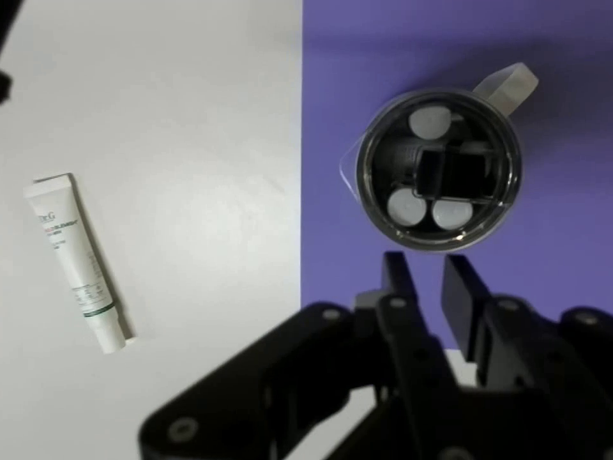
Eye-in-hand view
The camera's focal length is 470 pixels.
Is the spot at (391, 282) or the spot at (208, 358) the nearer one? the spot at (391, 282)
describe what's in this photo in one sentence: a black gripper reaches over a table where a round clear-topped container with a handle sits on a purple surface and a white tube lies on a pale surface.
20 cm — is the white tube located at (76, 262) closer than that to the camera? nope
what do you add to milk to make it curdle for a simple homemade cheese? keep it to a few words lemon juice or vinegar
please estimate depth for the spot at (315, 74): approximately 32.3 cm
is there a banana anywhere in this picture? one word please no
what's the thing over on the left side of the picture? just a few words a white squeeze tube
